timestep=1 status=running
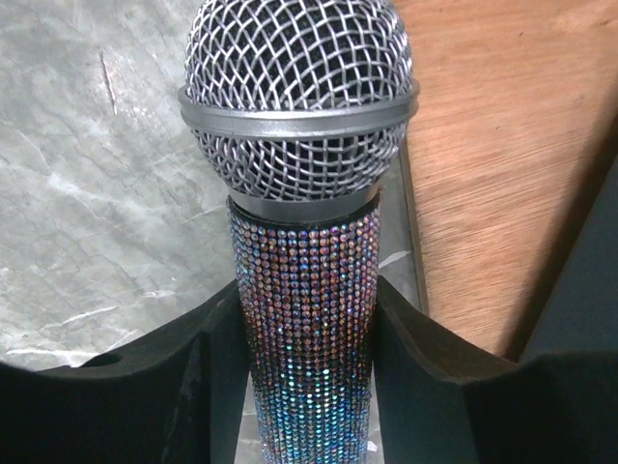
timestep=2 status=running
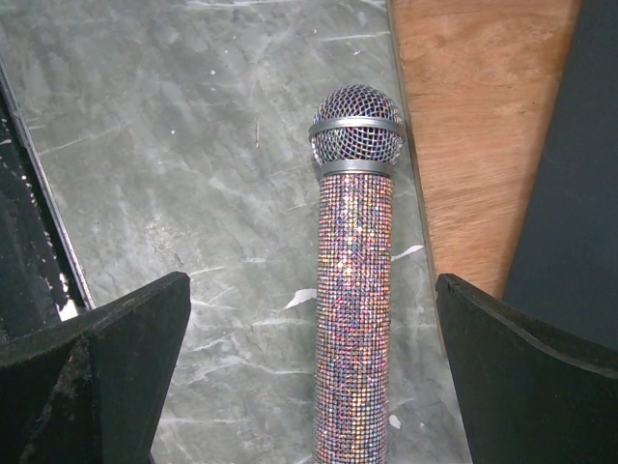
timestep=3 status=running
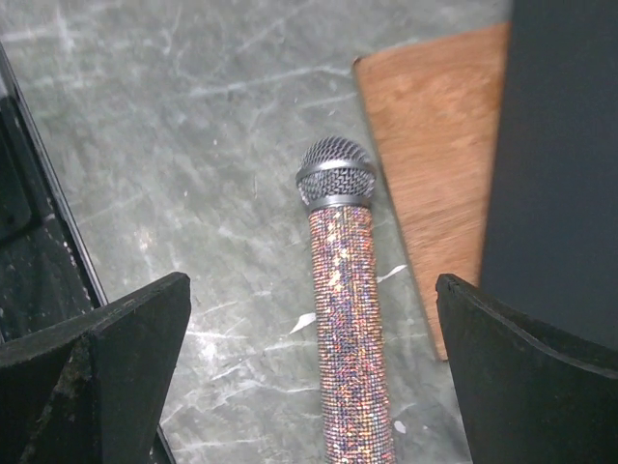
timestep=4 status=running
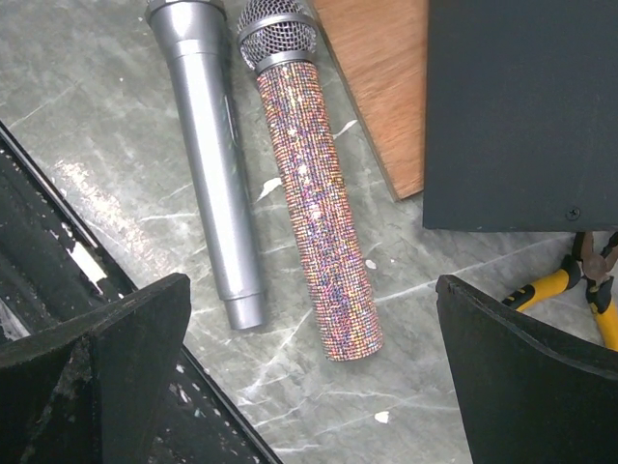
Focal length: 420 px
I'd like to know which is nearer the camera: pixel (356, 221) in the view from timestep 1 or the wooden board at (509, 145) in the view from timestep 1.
pixel (356, 221) in the view from timestep 1
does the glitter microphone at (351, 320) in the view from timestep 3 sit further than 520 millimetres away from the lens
no
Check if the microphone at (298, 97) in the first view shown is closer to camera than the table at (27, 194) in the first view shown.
yes
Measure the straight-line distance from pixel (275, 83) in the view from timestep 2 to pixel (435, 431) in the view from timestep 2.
226 millimetres
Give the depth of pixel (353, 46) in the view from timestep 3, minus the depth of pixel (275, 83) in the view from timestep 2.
68 millimetres
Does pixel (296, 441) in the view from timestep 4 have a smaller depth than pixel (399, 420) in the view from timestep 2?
no
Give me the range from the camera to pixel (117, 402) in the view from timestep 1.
54 millimetres
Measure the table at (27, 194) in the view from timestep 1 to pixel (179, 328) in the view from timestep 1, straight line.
95 millimetres
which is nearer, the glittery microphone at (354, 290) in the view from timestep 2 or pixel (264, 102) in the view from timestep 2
the glittery microphone at (354, 290) in the view from timestep 2
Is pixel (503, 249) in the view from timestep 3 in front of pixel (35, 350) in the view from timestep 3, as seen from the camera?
no
